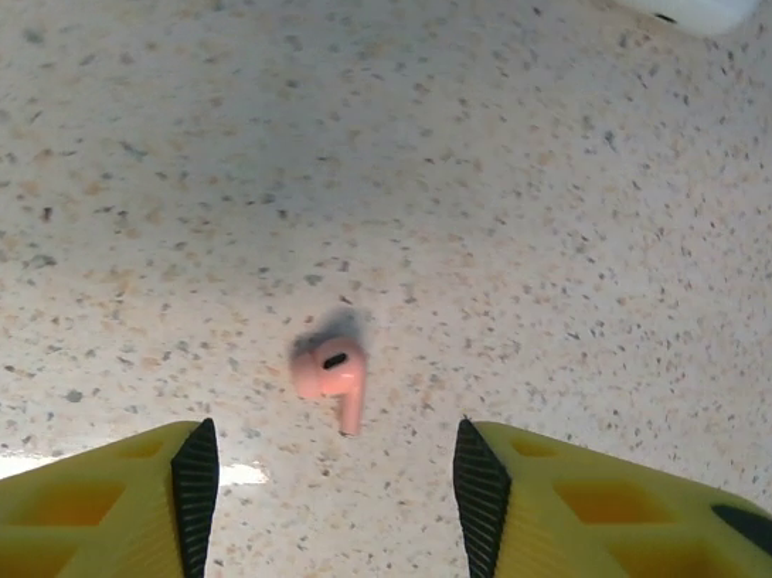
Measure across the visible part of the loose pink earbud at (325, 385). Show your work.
Real span ≈ 2.0 cm
Endpoints: (295, 385), (364, 385)
Span in the image = 364 - 295 = 69 px
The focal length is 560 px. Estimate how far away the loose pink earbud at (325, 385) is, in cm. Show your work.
Distance from the camera = focal length × real span / span in the image = 560 × 2.0 / 69 = 16.2 cm
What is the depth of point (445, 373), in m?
0.177
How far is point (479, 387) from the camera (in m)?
0.182
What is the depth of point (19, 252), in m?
0.136
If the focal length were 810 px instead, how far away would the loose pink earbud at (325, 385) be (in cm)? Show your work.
Distance from the camera = focal length × real span / span in the image = 810 × 2.0 / 69 = 23.5 cm
